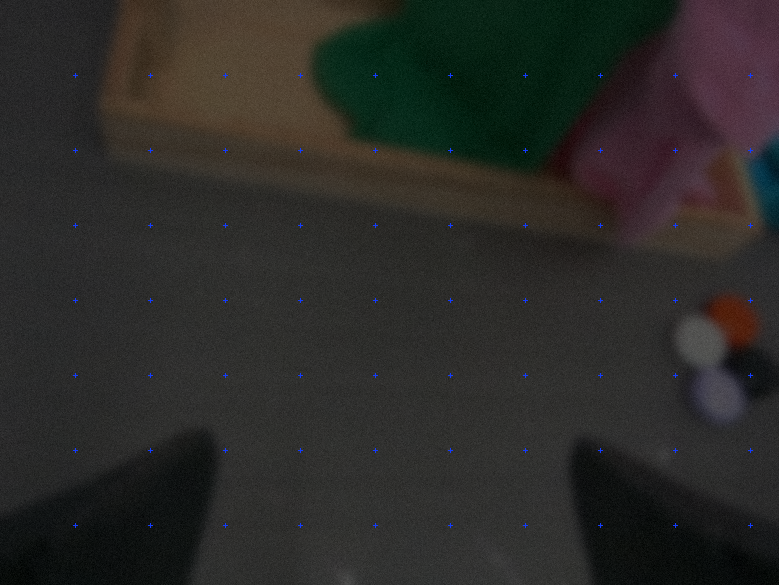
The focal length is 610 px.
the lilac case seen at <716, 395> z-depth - 51.0 centimetres
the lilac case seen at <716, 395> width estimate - 5.1 centimetres
